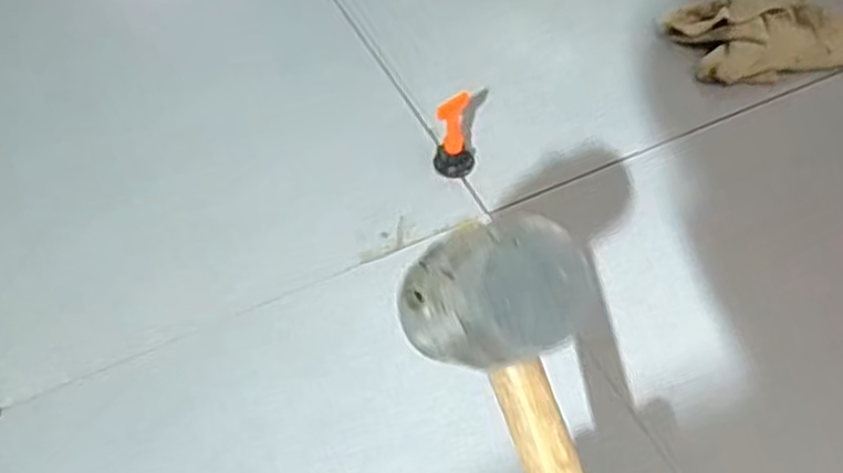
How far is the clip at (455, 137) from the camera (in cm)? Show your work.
Edges: (451, 97), (456, 179)
Physical size ≈ 6.6 cm
Apparent size = √((456 − 451)² + (179 − 97)²) = 82 px
Focal length ≈ 830 px
Distance from the camera = focal length × physical size ÷ apparent size = 830 × 6.6 ÷ 82 = 66.8 cm
